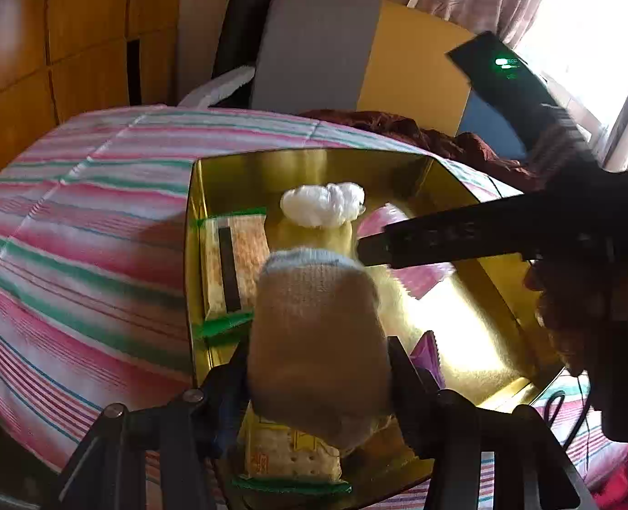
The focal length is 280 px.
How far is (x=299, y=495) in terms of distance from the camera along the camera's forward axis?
0.364 feet

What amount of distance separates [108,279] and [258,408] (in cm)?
18.7

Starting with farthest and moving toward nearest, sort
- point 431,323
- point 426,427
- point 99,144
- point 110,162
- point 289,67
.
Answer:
1. point 289,67
2. point 99,144
3. point 110,162
4. point 431,323
5. point 426,427

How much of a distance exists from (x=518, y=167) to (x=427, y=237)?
73.2 centimetres

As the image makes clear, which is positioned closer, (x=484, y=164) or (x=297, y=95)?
(x=484, y=164)

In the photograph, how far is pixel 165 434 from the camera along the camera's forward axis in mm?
55

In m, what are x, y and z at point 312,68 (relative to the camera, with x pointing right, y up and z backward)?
(-0.008, 0.643, -0.809)

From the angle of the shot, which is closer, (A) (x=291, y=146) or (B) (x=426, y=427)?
(B) (x=426, y=427)

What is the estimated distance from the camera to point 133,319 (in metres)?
0.173

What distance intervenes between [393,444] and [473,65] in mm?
209

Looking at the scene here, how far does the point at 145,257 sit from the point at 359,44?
0.937 m

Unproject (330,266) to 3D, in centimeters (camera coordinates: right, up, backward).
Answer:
(0.7, -0.5, -11.4)

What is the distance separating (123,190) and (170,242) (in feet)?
0.398

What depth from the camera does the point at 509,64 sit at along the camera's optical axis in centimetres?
7.1

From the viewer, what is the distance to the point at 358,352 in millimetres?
93

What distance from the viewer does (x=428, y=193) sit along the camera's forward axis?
326 millimetres

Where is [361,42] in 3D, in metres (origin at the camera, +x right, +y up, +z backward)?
(0.155, 0.723, -0.736)

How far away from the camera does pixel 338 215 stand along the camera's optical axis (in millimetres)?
249

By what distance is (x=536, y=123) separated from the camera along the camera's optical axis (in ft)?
0.232

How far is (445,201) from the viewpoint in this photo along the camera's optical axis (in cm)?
30.4

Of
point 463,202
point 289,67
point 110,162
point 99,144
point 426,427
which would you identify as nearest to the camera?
point 426,427

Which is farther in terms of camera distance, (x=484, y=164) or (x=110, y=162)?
(x=484, y=164)

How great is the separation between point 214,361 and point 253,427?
2.17 inches
